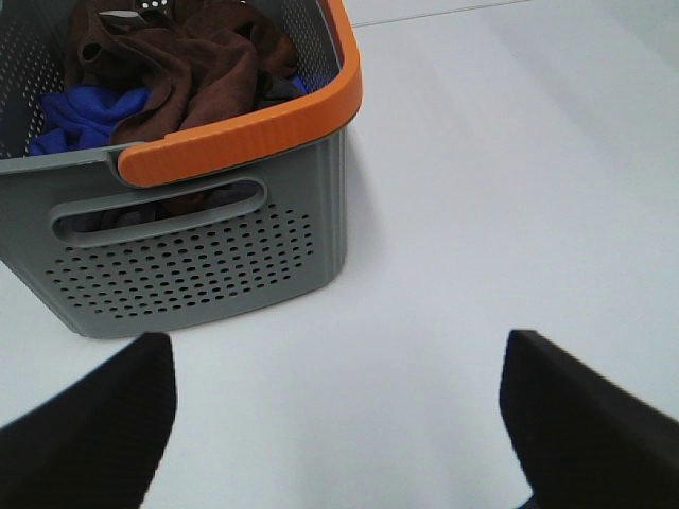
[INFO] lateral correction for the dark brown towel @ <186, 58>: left
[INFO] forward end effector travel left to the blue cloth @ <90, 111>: 35.9 centimetres
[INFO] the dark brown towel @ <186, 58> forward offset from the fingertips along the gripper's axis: 39.4 centimetres
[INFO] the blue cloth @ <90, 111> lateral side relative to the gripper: left
